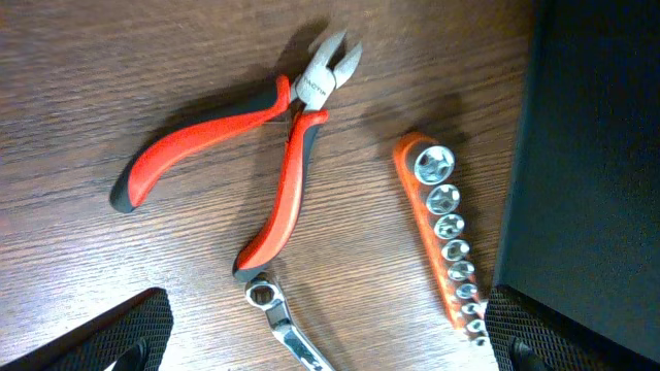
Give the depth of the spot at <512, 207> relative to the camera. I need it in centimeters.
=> 16.9 cm
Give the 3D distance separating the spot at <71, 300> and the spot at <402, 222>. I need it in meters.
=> 0.158 m
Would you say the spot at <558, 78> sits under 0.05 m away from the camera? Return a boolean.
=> false
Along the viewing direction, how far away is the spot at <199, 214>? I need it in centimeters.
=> 14.7 cm
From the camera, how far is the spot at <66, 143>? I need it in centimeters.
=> 12.8 cm
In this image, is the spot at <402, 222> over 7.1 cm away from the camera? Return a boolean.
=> true
